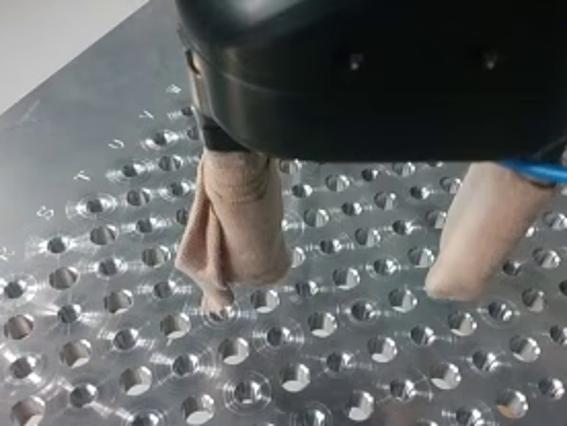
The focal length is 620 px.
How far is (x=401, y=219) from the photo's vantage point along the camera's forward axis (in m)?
0.225

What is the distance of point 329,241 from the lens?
0.714 ft

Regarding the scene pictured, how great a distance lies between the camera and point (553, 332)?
0.638ft

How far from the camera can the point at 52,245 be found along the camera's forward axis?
8.42 inches

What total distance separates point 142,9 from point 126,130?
8.9 cm

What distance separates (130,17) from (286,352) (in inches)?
7.67

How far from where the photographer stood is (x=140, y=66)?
0.924 ft

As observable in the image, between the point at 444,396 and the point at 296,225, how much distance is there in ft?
0.256

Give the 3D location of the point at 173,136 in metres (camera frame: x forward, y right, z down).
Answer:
(0.252, -0.043, -0.030)

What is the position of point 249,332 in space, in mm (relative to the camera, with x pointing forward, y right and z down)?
(193, -10, 37)

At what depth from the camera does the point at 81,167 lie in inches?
9.38

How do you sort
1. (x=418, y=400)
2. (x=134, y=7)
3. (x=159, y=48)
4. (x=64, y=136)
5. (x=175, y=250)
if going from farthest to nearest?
(x=134, y=7), (x=159, y=48), (x=64, y=136), (x=175, y=250), (x=418, y=400)

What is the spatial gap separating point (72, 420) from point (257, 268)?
0.073 meters

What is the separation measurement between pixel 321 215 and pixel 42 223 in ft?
0.314

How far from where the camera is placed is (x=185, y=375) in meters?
0.183

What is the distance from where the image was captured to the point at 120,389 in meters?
0.179

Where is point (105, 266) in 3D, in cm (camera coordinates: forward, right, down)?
(20.8, -5.8, 1.7)

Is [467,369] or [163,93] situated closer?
[467,369]

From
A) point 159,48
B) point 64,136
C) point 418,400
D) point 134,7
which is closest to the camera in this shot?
point 418,400

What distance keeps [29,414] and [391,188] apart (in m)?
0.141

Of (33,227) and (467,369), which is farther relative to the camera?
(33,227)

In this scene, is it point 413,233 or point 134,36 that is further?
point 134,36

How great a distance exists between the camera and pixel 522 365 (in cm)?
18.6
